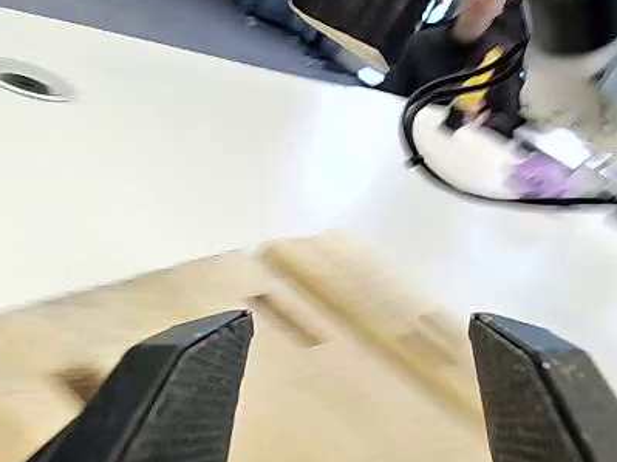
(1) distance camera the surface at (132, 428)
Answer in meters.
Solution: 0.058 m from the camera.
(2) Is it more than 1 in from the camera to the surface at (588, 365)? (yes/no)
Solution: Yes.
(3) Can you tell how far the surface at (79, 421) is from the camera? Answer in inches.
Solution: Roughly 2.4 in.
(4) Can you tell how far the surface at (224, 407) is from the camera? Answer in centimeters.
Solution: 8.6 cm or so.
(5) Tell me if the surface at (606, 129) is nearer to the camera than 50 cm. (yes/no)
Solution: Yes.
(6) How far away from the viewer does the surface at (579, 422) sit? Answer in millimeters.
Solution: Approximately 54 mm.
